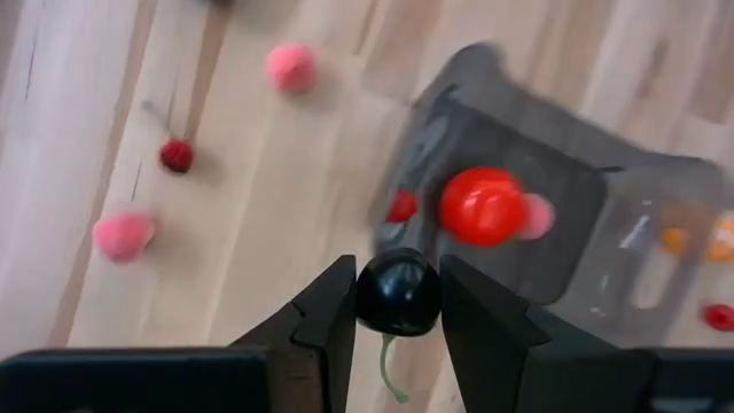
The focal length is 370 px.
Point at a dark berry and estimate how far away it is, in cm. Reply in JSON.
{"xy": [399, 291], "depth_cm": 10.0}
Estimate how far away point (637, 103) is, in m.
0.300
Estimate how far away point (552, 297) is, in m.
0.306
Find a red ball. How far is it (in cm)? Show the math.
Pixel: (482, 205)
Edge pixels: (439, 206), (529, 206)
Apparent size = 529 - 439 = 90 px
True size ≈ 5.9 cm
Depth = focal length × true size / apparent size = 370 × 5.9 / 90 = 24.3 cm
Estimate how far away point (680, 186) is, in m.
0.246
